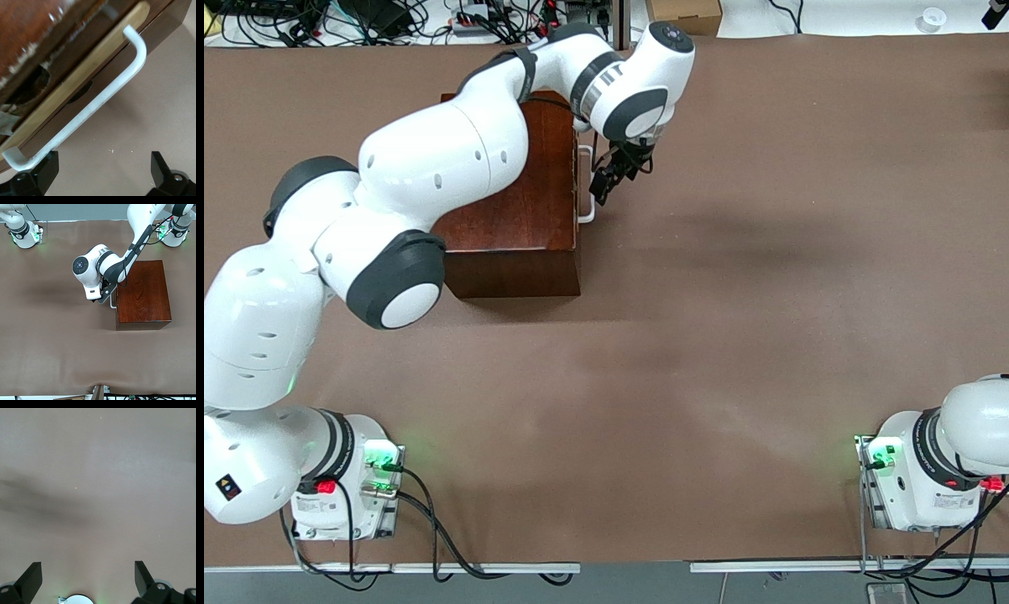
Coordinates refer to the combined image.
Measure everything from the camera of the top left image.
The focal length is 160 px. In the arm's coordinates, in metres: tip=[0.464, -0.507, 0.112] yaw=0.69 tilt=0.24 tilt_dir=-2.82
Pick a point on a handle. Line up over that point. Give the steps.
Handle: pixel (83, 116)
Going straight down, the gripper lands at: (124, 134)
Gap right in the picture ≈ -0.002 m
Gap up in the picture ≈ 0.050 m
Picture right, in the arm's axes = (cos(yaw), sin(yaw)) = (cos(0.69), sin(0.69)) = (0.771, 0.637)
Picture up, in the arm's axes = (-sin(yaw), cos(yaw)) = (-0.637, 0.771)
Move = gap right × picture right + gap up × picture up = -0.002 × (0.771, 0.637) + 0.050 × (-0.637, 0.771) = (-0.033, 0.037) m
Goal = tip + move = (0.464, -0.507) + (-0.033, 0.037) = (0.431, -0.470) m
Length of the move = √((-0.033)² + 0.037²) = 0.050 m
Already lined up (within 0.02 m)? 0.050 ≥ 0.02, so no
